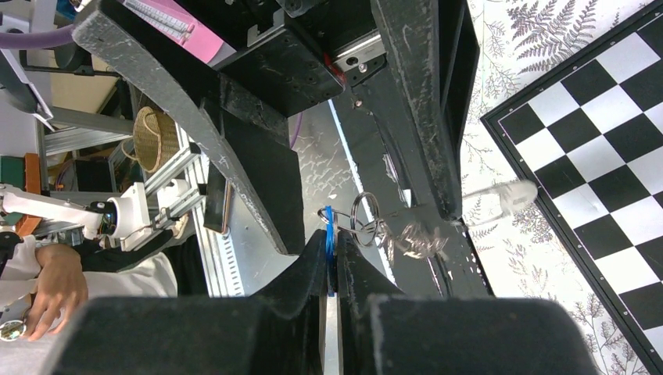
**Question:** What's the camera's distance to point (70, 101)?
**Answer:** Around 2.510 m

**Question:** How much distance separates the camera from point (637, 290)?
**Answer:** Around 0.318 m

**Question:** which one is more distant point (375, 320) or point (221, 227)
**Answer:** Point (221, 227)

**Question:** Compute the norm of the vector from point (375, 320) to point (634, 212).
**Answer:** Around 0.404 m

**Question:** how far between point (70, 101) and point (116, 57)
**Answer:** Around 3.121 m

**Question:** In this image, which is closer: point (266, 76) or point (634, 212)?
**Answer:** Point (266, 76)

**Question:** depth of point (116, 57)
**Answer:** Around 0.119 m

